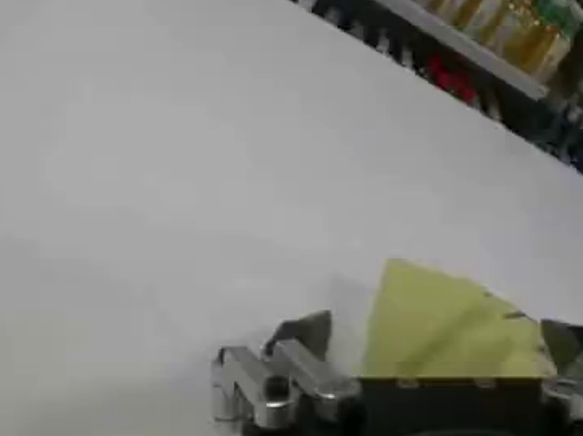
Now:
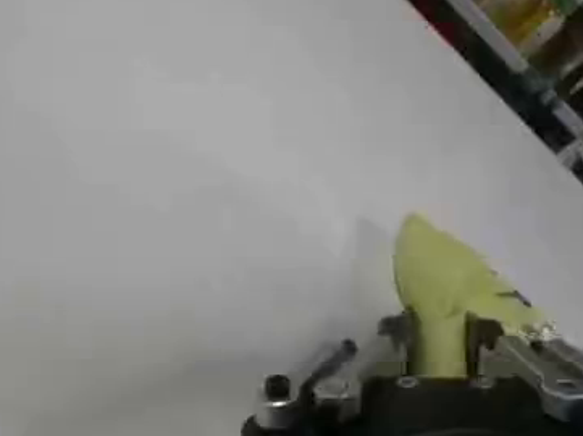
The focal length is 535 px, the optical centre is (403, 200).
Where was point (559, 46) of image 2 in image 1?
[573, 64]
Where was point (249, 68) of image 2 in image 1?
[273, 183]
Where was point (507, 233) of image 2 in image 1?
[550, 271]
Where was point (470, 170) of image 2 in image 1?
[501, 218]
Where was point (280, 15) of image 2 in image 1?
[293, 124]
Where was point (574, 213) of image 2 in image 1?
out of view
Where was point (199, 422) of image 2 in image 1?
out of view
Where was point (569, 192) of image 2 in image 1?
out of view
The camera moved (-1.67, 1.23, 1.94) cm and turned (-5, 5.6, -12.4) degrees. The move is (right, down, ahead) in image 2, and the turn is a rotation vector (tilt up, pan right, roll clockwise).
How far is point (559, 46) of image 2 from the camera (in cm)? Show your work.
Match in image 1: (573, 64)
Lens distortion: small
With the camera's turn undone = (573, 64) rotated by (5, -5.6, 12.4) degrees = (550, 52)
Disparity in x = 550 - 559 = -9 px, too small to triangulate
Depth ≈ 132.4 cm
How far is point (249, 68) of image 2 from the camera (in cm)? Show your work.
Match in image 1: (273, 183)
Lens distortion: small
With the camera's turn undone = (273, 183) rotated by (5, -5.6, 12.4) degrees = (227, 101)
Disparity in y = 101 - 68 = 33 px
Pixels from centre = 101 - 200 = -99 px
Depth = (focal length * move down - pixels from centre * move ahead) / disparity = (535 * 1.23 - (-99) * 1.94) / 33 = (658.05 - (-192.06)) / 33 = 850.11 / 33 = 25.8 cm
